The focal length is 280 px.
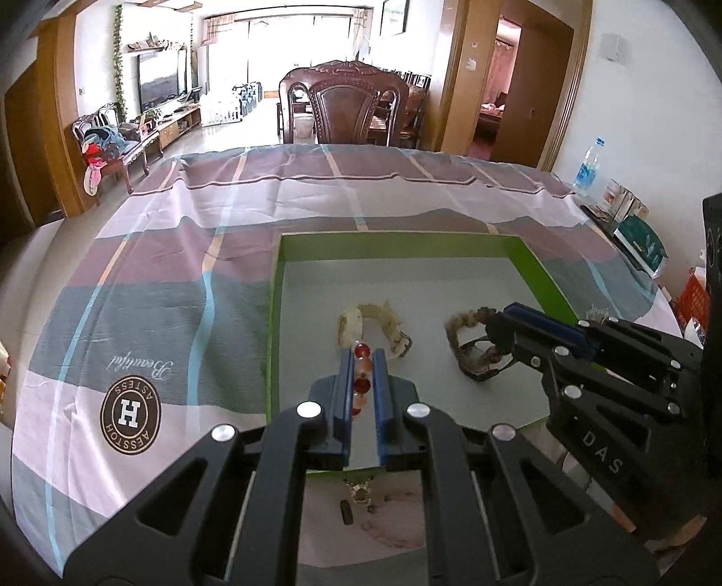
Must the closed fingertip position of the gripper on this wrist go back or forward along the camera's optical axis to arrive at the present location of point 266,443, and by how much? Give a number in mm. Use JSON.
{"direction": "back", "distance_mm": 69}

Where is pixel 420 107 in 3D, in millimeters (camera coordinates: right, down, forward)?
(538, -1638, 2118)

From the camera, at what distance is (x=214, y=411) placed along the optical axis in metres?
0.19

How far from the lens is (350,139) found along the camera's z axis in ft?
2.92

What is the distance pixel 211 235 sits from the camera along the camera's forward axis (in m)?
0.35

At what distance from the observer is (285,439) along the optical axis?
0.208 feet

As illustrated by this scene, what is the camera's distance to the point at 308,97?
0.78 metres

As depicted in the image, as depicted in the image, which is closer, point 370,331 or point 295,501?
point 295,501

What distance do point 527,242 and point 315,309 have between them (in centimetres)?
36.6

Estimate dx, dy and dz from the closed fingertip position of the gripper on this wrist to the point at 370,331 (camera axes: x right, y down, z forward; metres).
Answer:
(0.008, 0.009, 0.136)

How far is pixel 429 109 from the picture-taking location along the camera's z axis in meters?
2.01

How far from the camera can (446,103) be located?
178.2cm

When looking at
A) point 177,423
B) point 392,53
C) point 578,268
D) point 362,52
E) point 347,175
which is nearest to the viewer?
point 177,423

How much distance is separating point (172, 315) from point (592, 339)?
361mm

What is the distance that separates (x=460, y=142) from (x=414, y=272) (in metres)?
2.19

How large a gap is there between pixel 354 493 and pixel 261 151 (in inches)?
27.20

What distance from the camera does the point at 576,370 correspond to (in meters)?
0.08

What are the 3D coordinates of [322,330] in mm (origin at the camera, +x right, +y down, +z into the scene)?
(-38, 43, 263)

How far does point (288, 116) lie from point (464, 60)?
1.67 m

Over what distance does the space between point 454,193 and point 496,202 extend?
9.5 cm

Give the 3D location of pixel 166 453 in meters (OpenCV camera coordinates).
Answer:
(-0.165, 0.141, 0.157)

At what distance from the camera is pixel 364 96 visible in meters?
0.80

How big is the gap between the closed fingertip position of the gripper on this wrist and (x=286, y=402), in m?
0.12

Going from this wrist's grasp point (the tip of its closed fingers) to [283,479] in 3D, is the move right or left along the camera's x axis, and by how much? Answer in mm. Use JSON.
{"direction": "left", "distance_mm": 18}

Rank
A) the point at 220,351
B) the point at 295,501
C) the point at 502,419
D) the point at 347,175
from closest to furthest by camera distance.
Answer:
the point at 295,501
the point at 502,419
the point at 220,351
the point at 347,175

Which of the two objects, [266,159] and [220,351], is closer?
[220,351]

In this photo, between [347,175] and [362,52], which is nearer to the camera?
[347,175]
